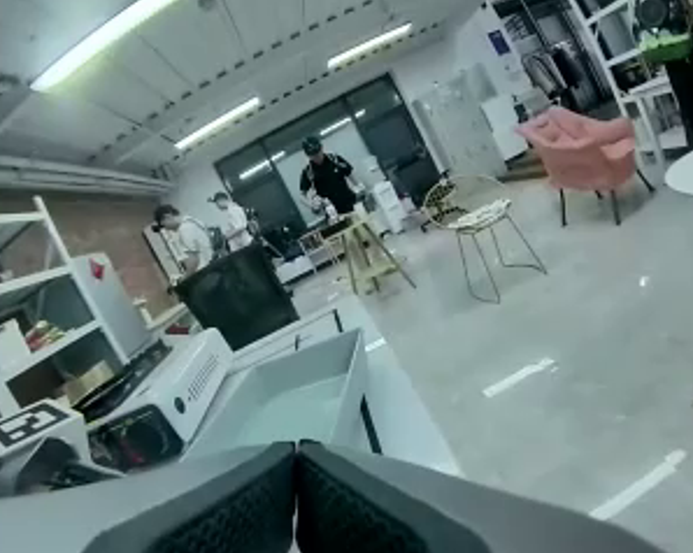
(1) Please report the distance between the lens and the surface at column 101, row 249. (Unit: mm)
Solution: 3269 mm.
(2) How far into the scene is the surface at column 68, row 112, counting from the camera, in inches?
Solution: That's 95.4 in.
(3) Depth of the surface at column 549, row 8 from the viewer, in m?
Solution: The surface at column 549, row 8 sits about 5.023 m away.
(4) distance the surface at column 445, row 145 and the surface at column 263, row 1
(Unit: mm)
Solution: roughly 3151 mm
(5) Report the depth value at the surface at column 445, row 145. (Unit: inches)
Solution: It's about 191.0 in away.
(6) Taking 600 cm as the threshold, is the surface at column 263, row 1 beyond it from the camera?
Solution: no
